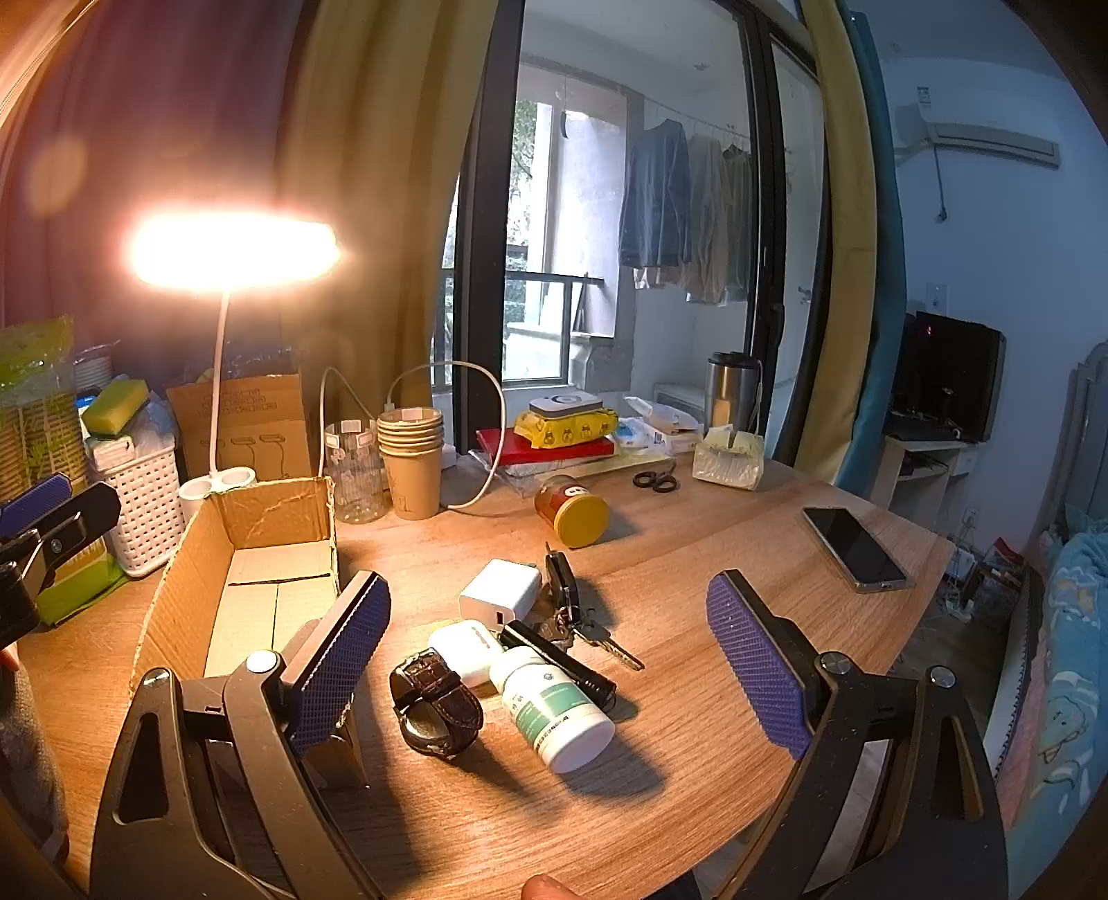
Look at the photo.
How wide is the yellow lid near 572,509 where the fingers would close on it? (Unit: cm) 5.5 centimetres
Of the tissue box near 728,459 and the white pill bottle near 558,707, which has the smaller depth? The white pill bottle
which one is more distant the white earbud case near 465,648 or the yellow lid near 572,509 The yellow lid
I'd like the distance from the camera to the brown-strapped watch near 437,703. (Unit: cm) 17.2 centimetres
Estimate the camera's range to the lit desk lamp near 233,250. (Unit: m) 0.212 metres
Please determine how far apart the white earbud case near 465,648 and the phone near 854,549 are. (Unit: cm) 40.1 centimetres
